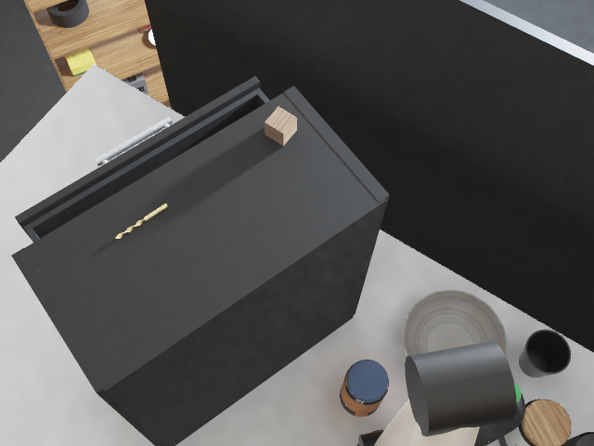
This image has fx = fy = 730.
1. The cube at column 280, row 125 is it farther from camera than the jar at column 540, row 426? Reply YES or NO.
NO
2. From the camera's point of view, is the cup at column 545, row 354 or point column 163, row 410 farther away? Reply in plain English.
Between the cup at column 545, row 354 and point column 163, row 410, the one that lies farther from the camera is the cup at column 545, row 354.
3. How far does point column 455, row 266 lie from the point of view of this shot (centimetres)? Reply in plain English.
The estimated depth of point column 455, row 266 from the camera is 185 cm.
4. How far off is point column 417, row 130 from whoever took this picture (centimetres)? Reply in plain English.
From the look of it, point column 417, row 130 is 147 cm from the camera.
